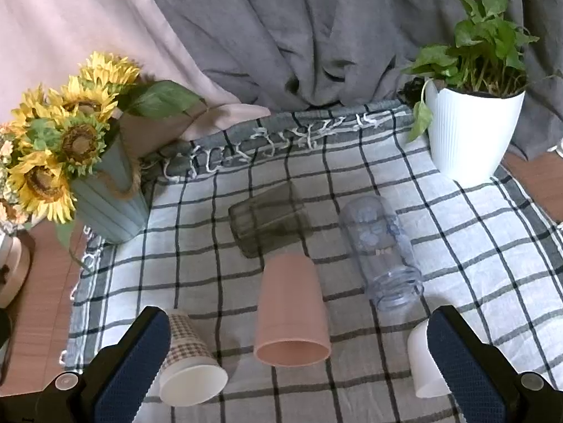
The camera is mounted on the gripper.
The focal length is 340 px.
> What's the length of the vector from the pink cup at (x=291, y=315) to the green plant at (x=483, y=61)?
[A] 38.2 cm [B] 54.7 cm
A
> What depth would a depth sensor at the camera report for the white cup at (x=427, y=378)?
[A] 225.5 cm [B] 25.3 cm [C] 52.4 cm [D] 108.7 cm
B
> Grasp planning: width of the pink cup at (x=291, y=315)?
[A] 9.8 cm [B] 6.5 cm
B
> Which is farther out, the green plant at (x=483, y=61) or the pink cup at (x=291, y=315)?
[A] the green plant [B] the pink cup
A
